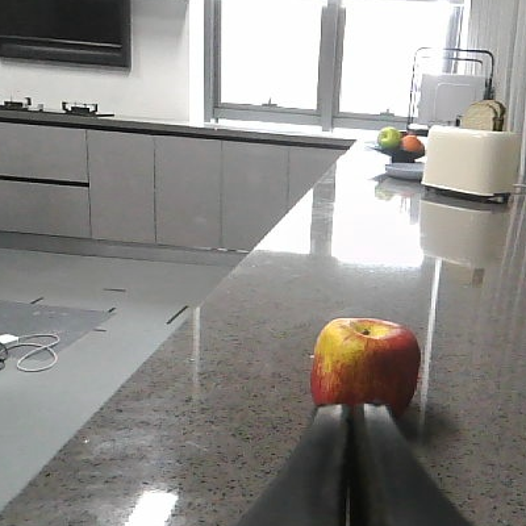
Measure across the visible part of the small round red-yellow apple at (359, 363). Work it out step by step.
True span ≈ 7.1 cm
Opposite edges: (311, 358), (419, 371)
Span in the image = √((419 − 311)² + (371 − 358)²) = 109 px
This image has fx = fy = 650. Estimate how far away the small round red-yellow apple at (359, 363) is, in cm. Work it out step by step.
Distance from the camera = focal length × true span ÷ span in the image = 650 × 7.1 ÷ 109 = 42.3 cm
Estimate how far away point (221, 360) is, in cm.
51.0
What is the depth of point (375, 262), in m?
0.882
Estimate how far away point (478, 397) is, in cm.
48.0
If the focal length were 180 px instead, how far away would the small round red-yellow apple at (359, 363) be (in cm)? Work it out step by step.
Distance from the camera = focal length × true span ÷ span in the image = 180 × 7.1 ÷ 109 = 11.7 cm
